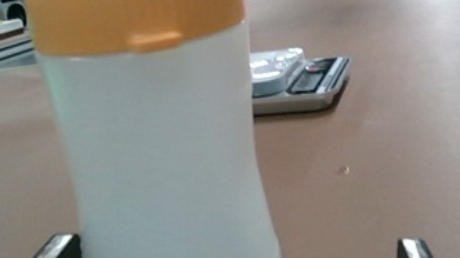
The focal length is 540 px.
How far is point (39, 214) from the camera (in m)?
0.375
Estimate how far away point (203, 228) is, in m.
0.125
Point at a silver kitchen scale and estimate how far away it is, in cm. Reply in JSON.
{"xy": [290, 83], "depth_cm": 53.7}
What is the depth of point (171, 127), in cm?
11.8
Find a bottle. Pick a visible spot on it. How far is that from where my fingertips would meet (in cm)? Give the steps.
Where the fingertips would meet: at (244, 249), depth ≈ 16.4 cm
Bottle: at (140, 28), depth ≈ 11.1 cm
Ahead = object depth - fingertip depth = 11.1 - 16.4 = -5.3 cm
Right of the fingertips ≈ -1.8 cm
Down from the fingertips ≈ -6.5 cm
Distance = √(ahead² + right² + down²) = √((-5.3)² + (-1.8)² + (-6.5)²) = 8.6 cm
